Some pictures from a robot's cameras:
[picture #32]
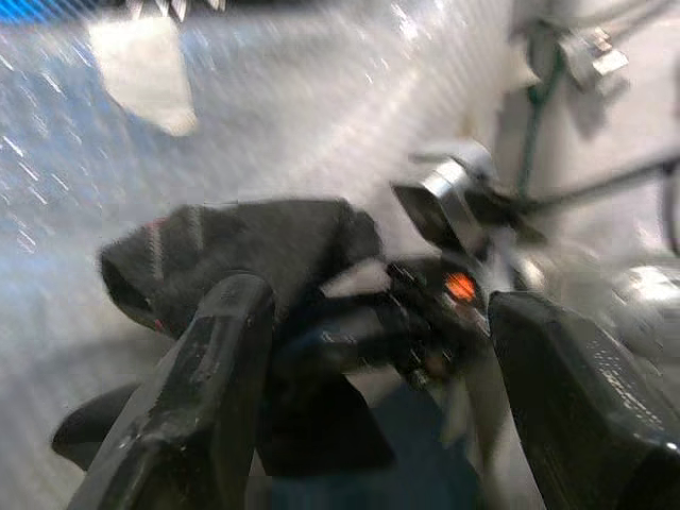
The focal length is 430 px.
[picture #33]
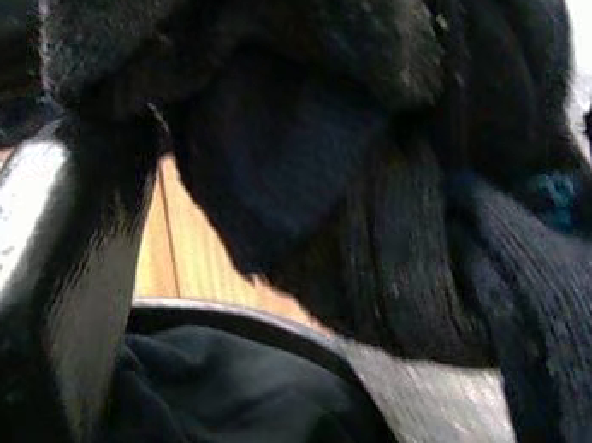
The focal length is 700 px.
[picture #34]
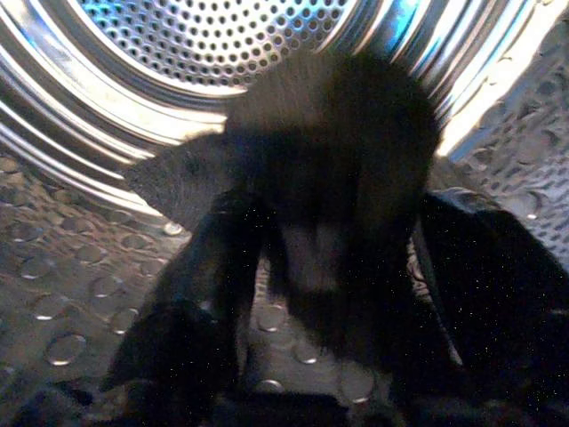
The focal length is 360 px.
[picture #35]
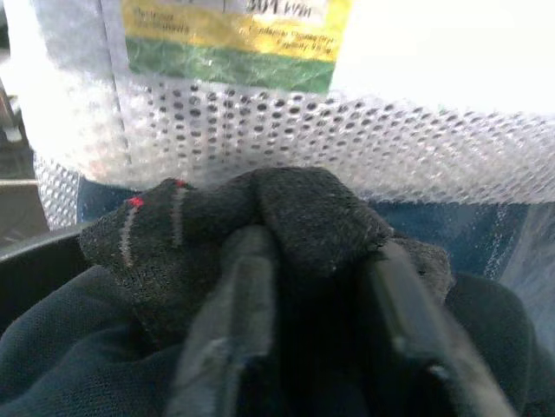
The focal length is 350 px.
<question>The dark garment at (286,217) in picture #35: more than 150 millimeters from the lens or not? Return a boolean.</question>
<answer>False</answer>
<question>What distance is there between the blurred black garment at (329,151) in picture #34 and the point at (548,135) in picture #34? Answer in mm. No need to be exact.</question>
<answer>Straight line: 291 millimeters.</answer>
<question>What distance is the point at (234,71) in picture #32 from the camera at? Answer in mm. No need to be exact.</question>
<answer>I'd say 191 millimeters.</answer>
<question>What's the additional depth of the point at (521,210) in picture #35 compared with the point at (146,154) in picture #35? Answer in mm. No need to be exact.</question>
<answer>The point at (521,210) in picture #35 is 89 millimeters farther back.</answer>
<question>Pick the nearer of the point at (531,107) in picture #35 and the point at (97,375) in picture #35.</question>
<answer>That would be the point at (97,375) in picture #35.</answer>
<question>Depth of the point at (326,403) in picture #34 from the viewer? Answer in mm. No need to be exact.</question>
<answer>51 millimeters from the camera.</answer>
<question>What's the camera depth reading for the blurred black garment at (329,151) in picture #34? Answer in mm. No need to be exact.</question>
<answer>Somewhere near 81 millimeters.</answer>
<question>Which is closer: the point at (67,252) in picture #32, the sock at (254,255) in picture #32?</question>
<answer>The closer one is the sock at (254,255) in picture #32.</answer>
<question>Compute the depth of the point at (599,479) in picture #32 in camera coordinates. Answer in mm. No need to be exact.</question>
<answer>61 millimeters, roughly.</answer>
